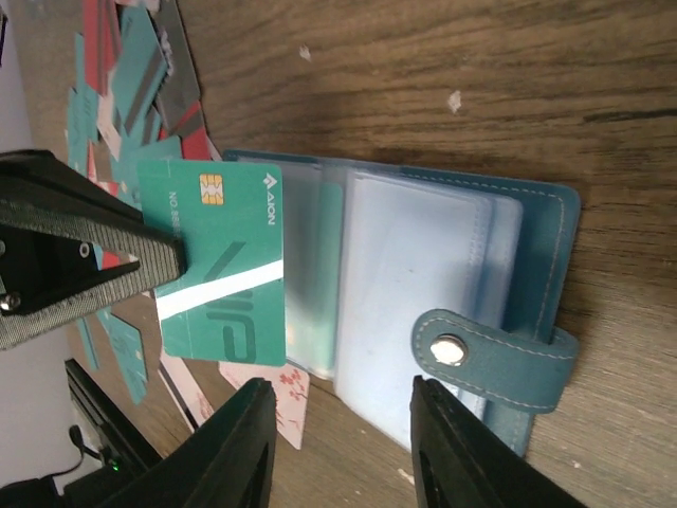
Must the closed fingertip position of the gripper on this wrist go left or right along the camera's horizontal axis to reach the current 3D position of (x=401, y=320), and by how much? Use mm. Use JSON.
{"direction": "right", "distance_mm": 21}

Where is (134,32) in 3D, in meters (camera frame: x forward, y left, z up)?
(0.280, 0.138, 0.152)

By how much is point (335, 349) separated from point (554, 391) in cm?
9.2

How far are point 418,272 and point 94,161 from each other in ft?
1.25

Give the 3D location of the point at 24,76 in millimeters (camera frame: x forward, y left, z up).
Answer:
(538, 410, 233)

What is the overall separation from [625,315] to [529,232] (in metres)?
0.03

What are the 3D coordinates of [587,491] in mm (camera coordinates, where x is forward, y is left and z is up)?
(124, -76, -72)

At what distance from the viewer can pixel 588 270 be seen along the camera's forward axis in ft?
0.37

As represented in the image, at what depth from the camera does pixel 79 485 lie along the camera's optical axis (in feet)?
1.48

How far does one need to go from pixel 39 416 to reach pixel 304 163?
2.538 feet

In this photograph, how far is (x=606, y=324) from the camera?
0.11 metres

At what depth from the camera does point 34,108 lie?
20.80 inches

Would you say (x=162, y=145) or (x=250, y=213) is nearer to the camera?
(x=250, y=213)

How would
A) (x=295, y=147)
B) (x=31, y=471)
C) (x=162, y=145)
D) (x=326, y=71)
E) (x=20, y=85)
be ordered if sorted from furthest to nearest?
(x=31, y=471), (x=20, y=85), (x=162, y=145), (x=295, y=147), (x=326, y=71)

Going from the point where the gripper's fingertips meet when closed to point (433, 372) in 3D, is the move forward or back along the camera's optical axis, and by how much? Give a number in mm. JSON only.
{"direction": "forward", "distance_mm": 24}

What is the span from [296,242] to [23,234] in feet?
0.34

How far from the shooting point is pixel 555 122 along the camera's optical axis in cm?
11.3

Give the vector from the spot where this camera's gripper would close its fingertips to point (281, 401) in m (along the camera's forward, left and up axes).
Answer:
(0.140, 0.033, -0.050)

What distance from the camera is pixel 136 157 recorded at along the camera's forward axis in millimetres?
313

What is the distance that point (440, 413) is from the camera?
0.07 metres

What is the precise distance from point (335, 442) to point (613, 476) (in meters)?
0.12

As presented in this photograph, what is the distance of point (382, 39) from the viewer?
147mm

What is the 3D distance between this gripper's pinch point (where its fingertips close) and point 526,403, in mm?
53

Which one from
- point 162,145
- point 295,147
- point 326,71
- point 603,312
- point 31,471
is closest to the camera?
point 603,312

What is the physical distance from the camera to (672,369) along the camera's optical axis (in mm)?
104

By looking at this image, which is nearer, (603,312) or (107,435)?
(603,312)

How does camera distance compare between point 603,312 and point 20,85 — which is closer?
point 603,312
